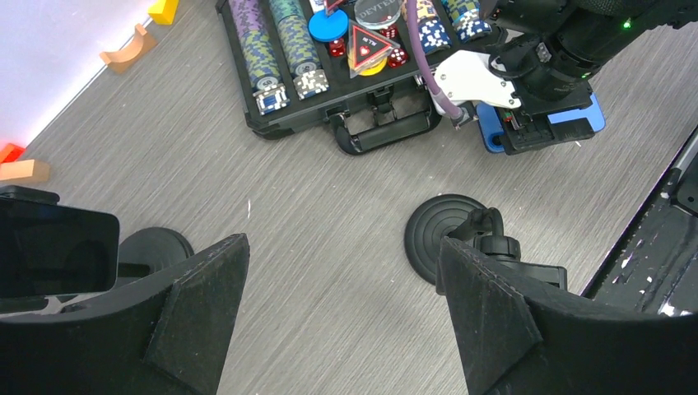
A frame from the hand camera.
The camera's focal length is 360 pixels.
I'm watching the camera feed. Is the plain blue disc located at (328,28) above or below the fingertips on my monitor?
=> above
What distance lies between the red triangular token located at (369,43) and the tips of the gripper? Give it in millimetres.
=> 357 millimetres
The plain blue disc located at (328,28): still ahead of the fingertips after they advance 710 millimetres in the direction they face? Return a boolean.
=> false
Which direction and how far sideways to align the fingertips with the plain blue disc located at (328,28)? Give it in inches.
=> left: 0.9 inches
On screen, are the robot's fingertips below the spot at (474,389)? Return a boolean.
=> false
